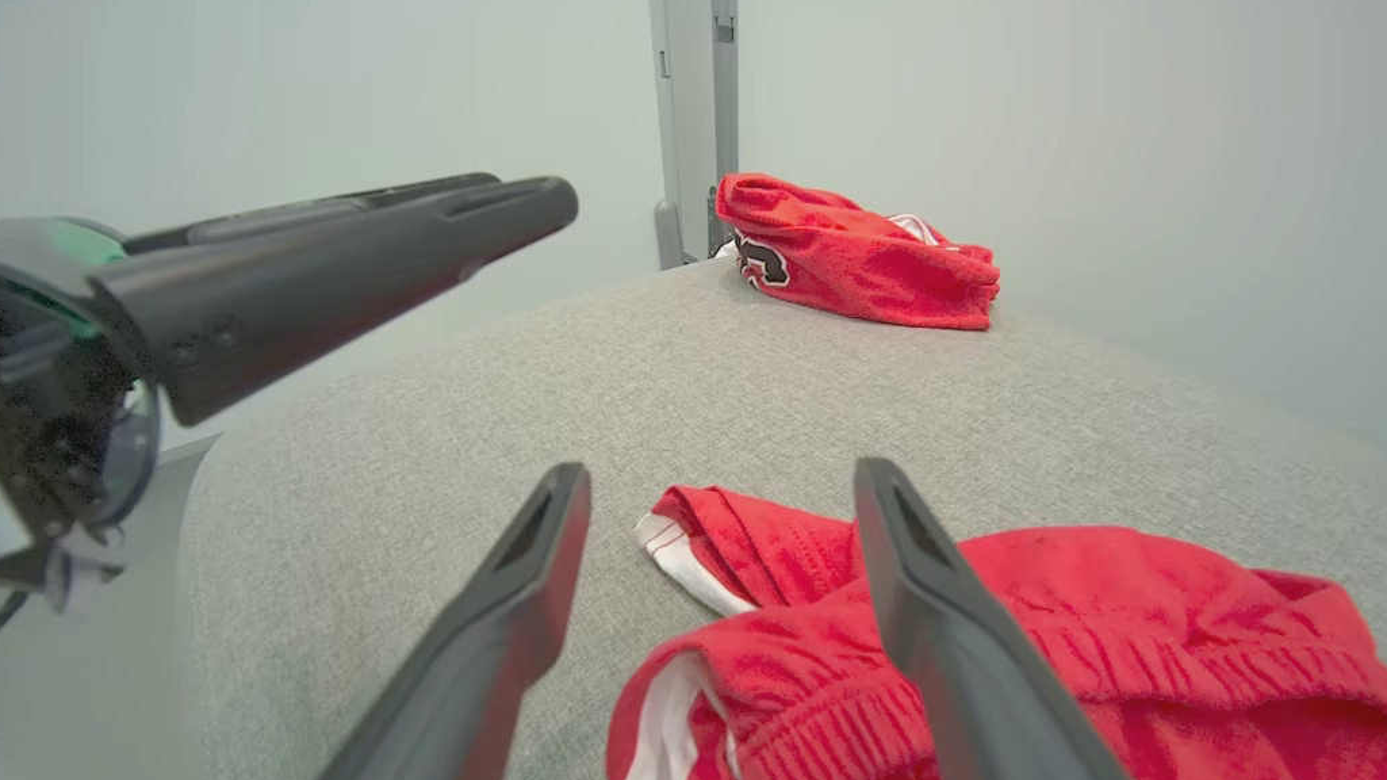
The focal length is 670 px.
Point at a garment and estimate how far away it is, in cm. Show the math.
Position in the image: (850, 262)
Endpoints: (726, 224), (994, 296)
Apparent span = sqrt((994 - 726)^2 + (296 - 224)^2) = 278 px
Actual span: about 18.1 cm
Distance = focal length * actual span / apparent span = 670 * 18.1 / 278 = 43.6 cm
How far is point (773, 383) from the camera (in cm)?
35.5
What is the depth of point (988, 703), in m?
0.07
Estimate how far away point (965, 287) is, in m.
0.41
